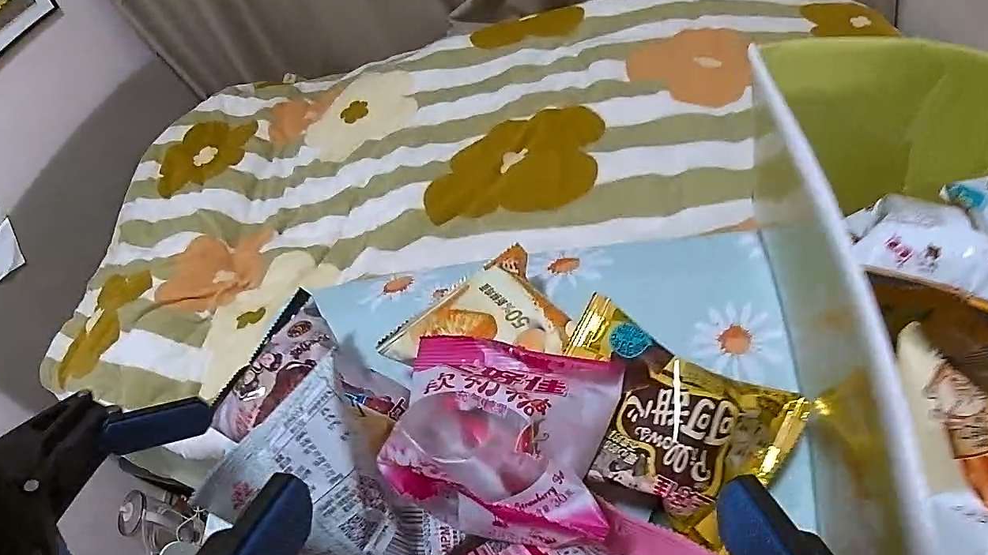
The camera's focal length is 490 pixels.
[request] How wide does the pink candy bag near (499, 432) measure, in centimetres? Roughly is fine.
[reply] 7 cm
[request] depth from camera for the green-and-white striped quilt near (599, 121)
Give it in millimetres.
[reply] 684 mm
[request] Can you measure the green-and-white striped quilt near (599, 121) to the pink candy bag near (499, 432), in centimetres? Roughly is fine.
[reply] 66 cm
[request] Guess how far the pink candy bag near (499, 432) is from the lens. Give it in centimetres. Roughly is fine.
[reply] 16 cm
